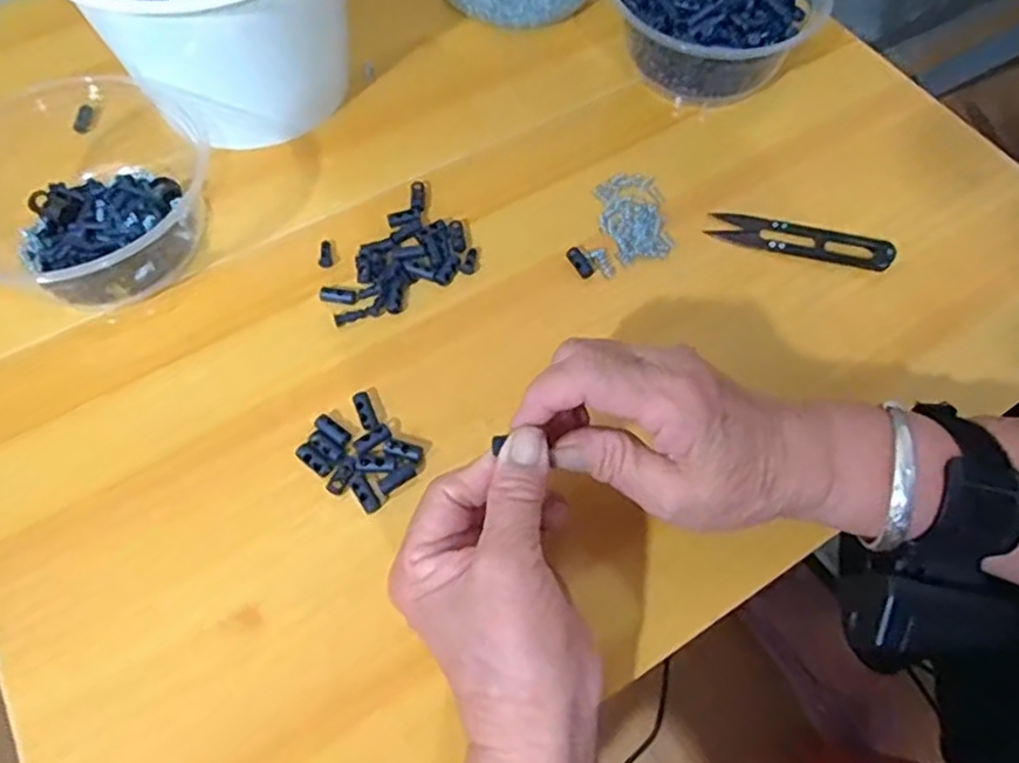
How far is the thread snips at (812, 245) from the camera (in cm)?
42.3
